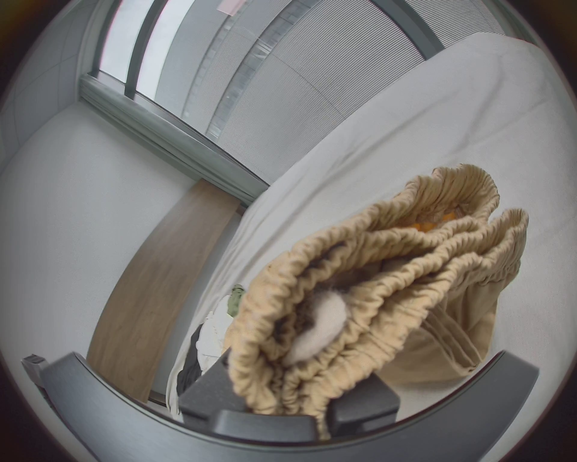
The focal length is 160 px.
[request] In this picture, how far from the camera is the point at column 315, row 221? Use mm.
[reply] ~317 mm
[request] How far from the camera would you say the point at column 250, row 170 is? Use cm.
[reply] ~113.6 cm
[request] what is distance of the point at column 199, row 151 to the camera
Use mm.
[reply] ~913 mm
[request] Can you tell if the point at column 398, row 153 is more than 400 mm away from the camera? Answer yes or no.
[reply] no
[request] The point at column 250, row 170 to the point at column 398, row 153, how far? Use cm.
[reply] ~109.1 cm
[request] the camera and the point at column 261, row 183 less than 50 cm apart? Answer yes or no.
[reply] no
